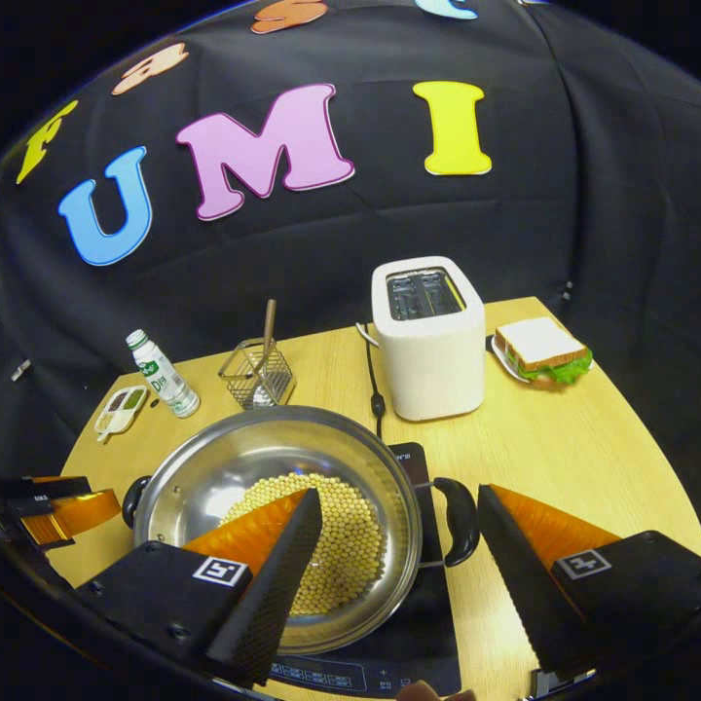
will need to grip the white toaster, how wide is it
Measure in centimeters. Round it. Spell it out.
Eleven centimetres

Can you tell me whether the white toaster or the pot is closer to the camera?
The pot

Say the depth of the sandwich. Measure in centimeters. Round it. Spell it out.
Thirty-nine centimetres

